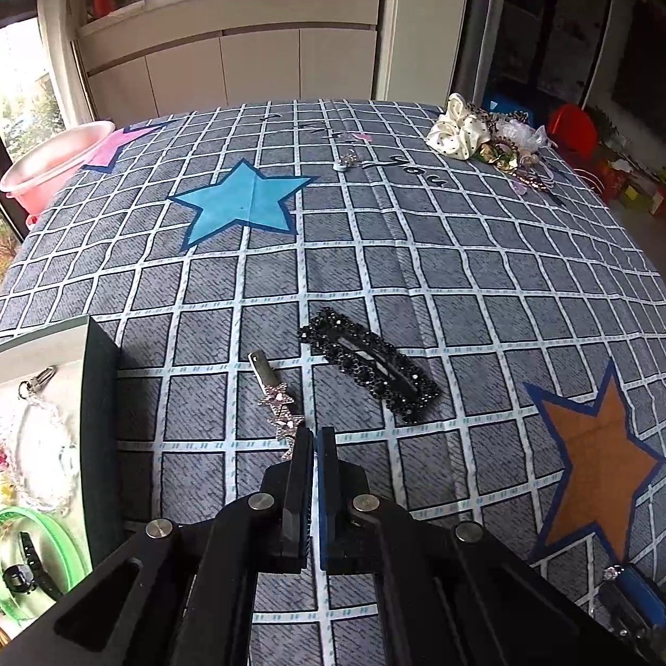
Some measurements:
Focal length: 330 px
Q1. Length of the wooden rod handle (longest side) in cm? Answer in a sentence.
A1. I don't see any wooden rod handle in this image.

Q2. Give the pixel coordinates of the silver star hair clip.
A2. x=274, y=401

